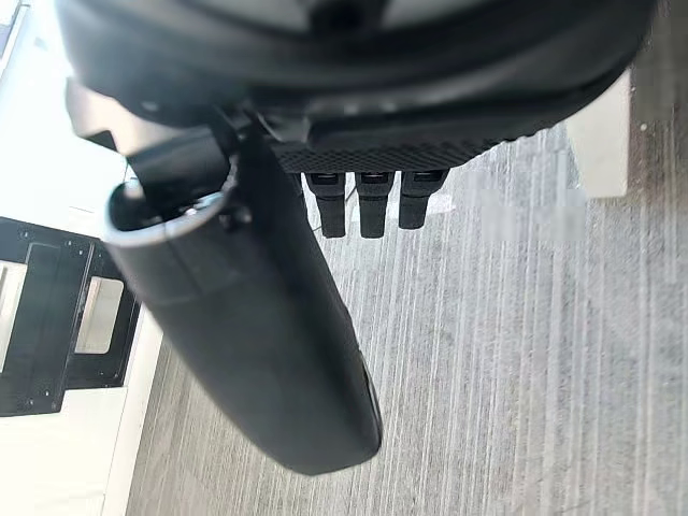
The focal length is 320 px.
- estimated depth of point (659, 191): 19.6 inches
- distance point (538, 270) to point (601, 135): 10.4 inches
- Euclidean point (617, 152)–point (547, 482): 20.0 inches
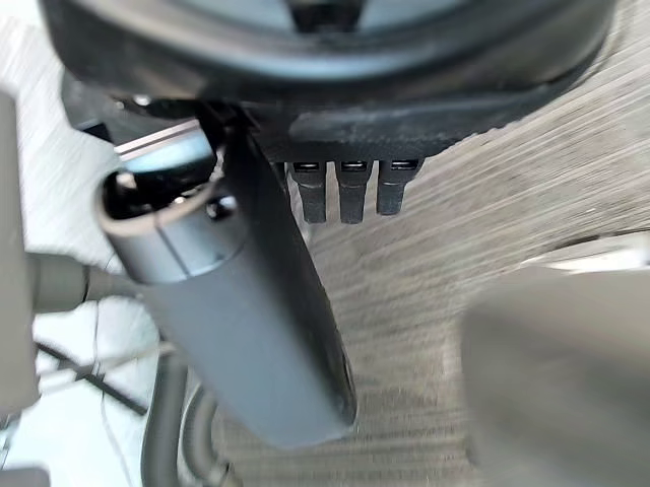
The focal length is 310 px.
- estimated depth of point (403, 400): 25.9 inches
- distance point (475, 197) to point (603, 51): 12.6 inches
- Euclidean point (233, 120)–point (291, 383): 2.5 inches
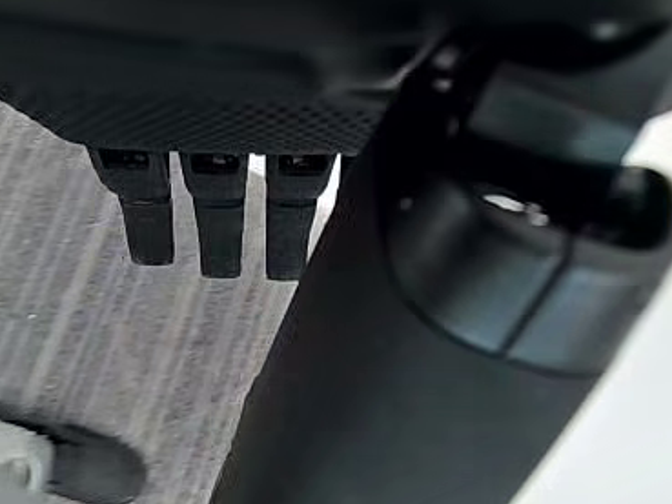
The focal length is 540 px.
- estimated depth of point (97, 473): 19.9 inches
- distance point (62, 284) to point (330, 159): 20.6 inches
- Euclidean point (603, 432)–point (244, 97): 12.5 inches
